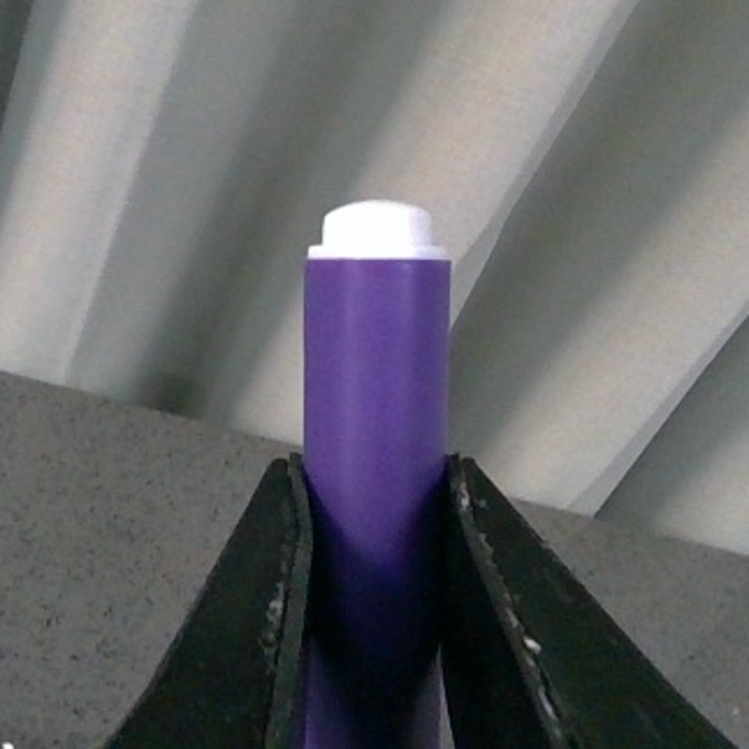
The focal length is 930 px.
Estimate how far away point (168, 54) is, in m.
0.317
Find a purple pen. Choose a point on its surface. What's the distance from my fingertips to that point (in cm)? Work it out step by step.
Where the fingertips would meet: at (361, 496), depth ≈ 10.2 cm
Purple pen: at (376, 270), depth ≈ 8.8 cm
Ahead = object depth - fingertip depth = 8.8 - 10.2 = -1.4 cm
Right of the fingertips ≈ 0.0 cm
Down from the fingertips ≈ -2.4 cm
Straight-line distance = √(ahead² + right² + down²) = √((-1.4)² + 0.0² + (-2.4)²) = 2.8 cm
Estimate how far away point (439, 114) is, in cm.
34.7
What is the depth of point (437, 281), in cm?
9.1
